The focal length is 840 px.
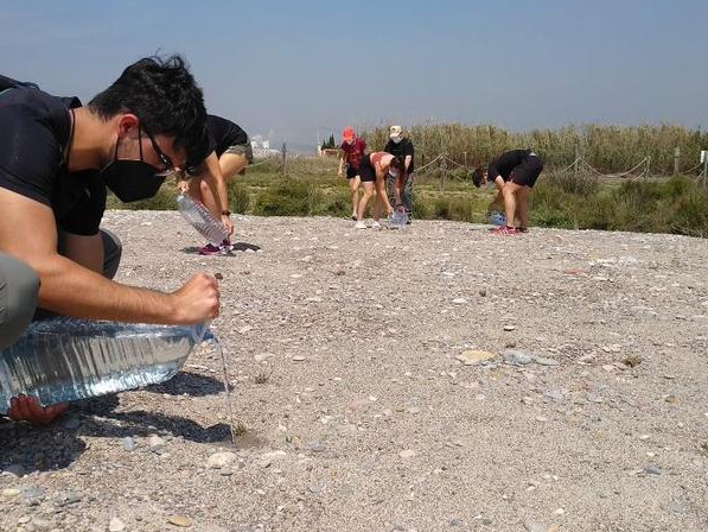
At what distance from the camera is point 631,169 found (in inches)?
1170

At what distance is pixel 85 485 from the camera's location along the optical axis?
2.58 m

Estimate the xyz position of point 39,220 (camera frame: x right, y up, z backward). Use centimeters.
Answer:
(-88, 13, -231)

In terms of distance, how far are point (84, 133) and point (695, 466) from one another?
2477 mm

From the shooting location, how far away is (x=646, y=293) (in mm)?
6082

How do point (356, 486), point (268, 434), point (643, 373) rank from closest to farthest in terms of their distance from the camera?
point (356, 486) < point (268, 434) < point (643, 373)

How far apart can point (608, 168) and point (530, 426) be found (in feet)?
96.4

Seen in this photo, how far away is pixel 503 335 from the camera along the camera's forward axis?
16.2ft

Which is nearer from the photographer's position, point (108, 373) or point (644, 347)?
point (108, 373)

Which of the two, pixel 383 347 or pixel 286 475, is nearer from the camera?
pixel 286 475

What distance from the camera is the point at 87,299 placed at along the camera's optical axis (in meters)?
2.35

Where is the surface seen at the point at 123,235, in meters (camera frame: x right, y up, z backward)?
(-2.28, 0.30, -8.21)

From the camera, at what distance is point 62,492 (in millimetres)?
2509

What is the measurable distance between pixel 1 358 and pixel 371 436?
144cm

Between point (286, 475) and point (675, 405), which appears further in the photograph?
point (675, 405)

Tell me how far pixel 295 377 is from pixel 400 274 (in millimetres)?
2675

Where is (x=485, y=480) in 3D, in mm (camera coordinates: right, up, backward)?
(458, -747, -2931)

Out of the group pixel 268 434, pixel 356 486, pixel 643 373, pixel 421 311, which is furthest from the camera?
pixel 421 311

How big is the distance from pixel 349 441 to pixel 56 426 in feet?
3.64

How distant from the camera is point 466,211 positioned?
46.5 ft

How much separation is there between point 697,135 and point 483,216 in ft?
66.6

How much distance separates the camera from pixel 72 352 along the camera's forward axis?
9.42 feet

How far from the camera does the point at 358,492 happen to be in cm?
277
